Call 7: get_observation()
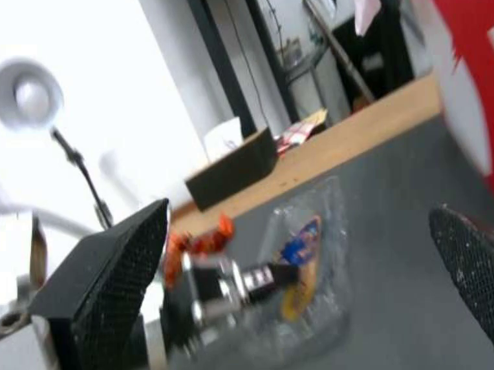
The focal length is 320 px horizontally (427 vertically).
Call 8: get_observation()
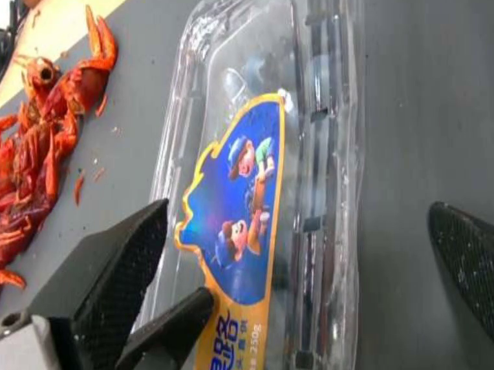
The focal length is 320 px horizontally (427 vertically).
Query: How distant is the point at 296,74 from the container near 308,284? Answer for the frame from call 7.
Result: 161.7 cm
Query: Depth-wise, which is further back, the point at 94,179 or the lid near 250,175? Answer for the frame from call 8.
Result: the point at 94,179
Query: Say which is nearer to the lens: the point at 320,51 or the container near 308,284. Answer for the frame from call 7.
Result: the container near 308,284
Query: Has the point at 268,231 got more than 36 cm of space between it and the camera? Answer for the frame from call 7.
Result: yes
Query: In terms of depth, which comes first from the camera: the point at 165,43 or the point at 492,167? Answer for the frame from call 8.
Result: the point at 492,167
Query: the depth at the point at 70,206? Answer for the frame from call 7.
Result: 116.4 cm
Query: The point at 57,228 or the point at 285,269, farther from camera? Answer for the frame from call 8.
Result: the point at 57,228
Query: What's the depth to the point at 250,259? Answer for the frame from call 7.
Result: 48.9 cm
